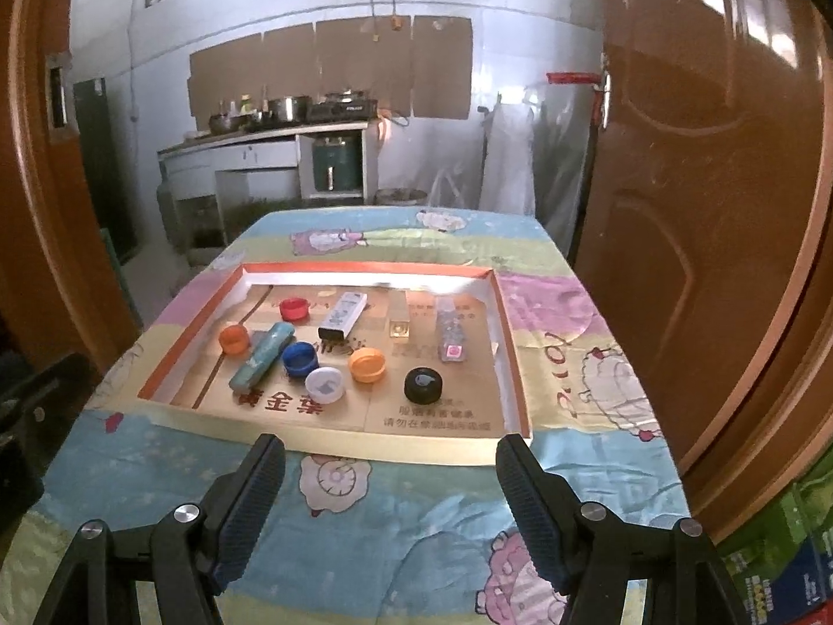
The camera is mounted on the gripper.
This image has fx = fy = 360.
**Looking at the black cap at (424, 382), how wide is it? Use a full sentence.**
The real-world width of the black cap at (424, 382) is close to 2.9 cm.

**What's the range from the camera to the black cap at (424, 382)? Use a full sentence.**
The estimated depth of the black cap at (424, 382) from the camera is 27.3 cm.

